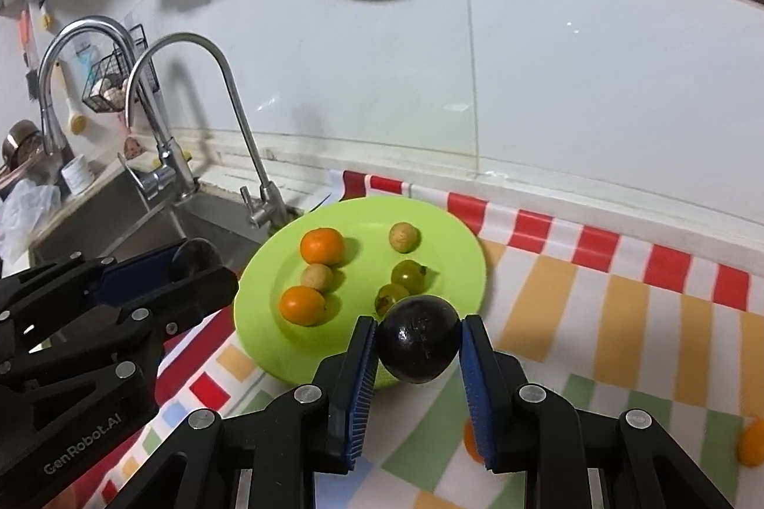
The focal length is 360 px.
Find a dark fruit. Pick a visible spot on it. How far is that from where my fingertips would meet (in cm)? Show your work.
Where the fingertips would meet: pixel (422, 328), depth ~ 12.9 cm
Dark fruit: pixel (418, 337), depth ~ 10.8 cm
Forward = object depth - fingertip depth = 10.8 - 12.9 = -2.1 cm
Right of the fingertips ~ -0.1 cm
Down from the fingertips ~ -0.3 cm
Straight-line distance = sqrt(forward**2 + right**2 + down**2) = sqrt((-2.1)**2 + (-0.1)**2 + (-0.3)**2) = 2.1 cm
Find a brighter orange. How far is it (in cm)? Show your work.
Pixel: (324, 245)
Edge pixels: (322, 227), (322, 263)
Size in the image = 263 - 227 = 36 px
True size ~ 3.2 cm
Distance = focal length * true size / size in the image = 360 * 3.2 / 36 = 32.0 cm
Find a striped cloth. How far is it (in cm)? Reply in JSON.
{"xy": [616, 321], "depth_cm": 24.9}
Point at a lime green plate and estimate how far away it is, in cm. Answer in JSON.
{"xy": [288, 350], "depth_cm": 24.9}
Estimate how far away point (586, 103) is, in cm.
25.9
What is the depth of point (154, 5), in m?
0.42
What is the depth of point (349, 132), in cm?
40.4
